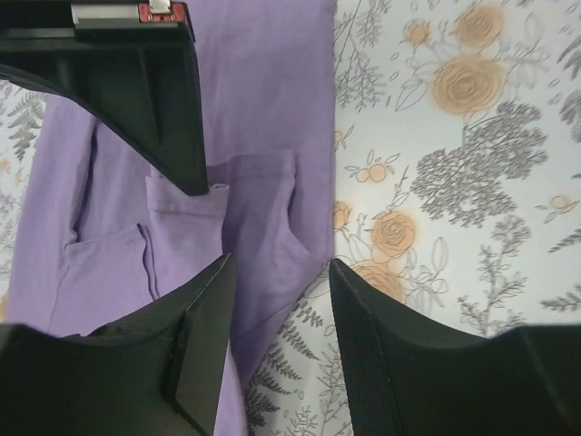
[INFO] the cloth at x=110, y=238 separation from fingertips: 23.7 cm
